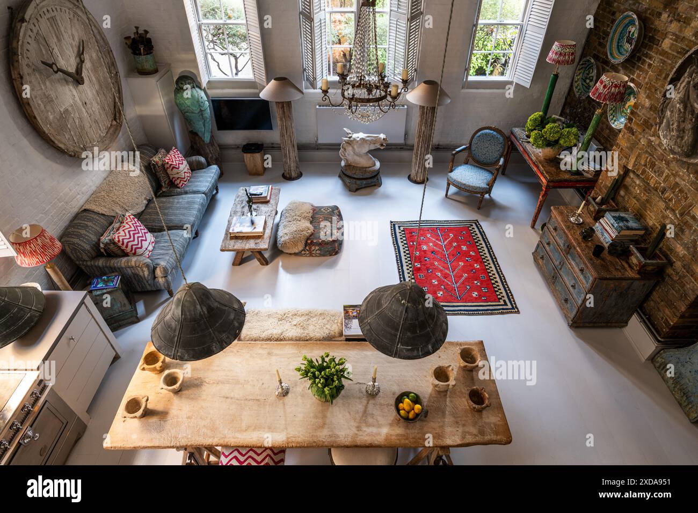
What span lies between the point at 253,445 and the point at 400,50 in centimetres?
590

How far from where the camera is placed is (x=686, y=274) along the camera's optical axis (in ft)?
12.1

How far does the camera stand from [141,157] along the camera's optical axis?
564cm

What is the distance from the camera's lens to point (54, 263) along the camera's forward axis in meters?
4.27

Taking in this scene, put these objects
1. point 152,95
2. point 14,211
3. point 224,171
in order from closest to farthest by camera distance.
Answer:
point 14,211
point 152,95
point 224,171

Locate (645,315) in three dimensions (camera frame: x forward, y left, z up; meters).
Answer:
(4.22, -3.14, -0.63)

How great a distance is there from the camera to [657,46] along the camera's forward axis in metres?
4.53

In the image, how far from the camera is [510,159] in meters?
7.21

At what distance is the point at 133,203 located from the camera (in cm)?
525

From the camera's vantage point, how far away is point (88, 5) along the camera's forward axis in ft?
16.4

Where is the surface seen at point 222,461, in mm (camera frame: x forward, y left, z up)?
(3061, 974, -1582)

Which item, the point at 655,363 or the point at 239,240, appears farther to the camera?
the point at 239,240

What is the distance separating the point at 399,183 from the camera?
6.83 metres

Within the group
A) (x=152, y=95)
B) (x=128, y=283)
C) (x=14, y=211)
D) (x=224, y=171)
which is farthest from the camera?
(x=224, y=171)

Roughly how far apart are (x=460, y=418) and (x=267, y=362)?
5.10 ft

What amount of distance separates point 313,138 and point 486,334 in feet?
14.8

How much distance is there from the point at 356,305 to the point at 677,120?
3.35 m

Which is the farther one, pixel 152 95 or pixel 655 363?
pixel 152 95

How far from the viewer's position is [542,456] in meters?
3.44

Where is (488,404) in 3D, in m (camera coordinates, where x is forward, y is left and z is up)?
(2.90, -1.02, -1.08)

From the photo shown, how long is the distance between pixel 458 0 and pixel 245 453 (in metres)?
6.34

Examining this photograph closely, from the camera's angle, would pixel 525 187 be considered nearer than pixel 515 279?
No

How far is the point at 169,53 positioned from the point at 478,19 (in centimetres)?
473
